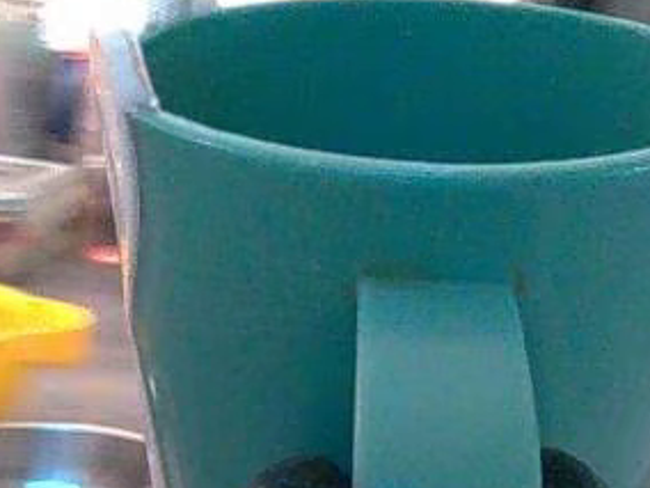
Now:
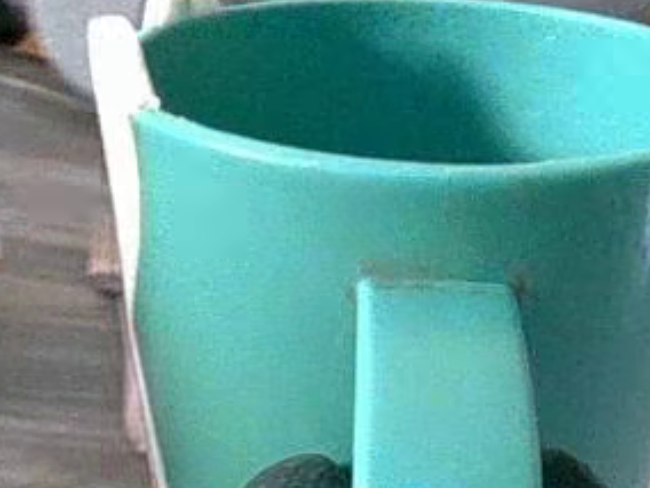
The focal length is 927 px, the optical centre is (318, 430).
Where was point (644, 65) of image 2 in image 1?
moved
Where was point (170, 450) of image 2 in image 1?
moved
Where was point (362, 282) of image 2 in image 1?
moved
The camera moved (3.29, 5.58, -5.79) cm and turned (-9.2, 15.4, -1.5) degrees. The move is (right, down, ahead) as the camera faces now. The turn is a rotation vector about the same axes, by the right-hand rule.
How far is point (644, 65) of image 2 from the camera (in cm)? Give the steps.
Match in image 1: it moved, so can't triangulate
Estimated depth ~ 14.5 cm
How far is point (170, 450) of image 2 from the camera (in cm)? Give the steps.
Match in image 1: it moved, so can't triangulate
Estimated depth ~ 12.7 cm
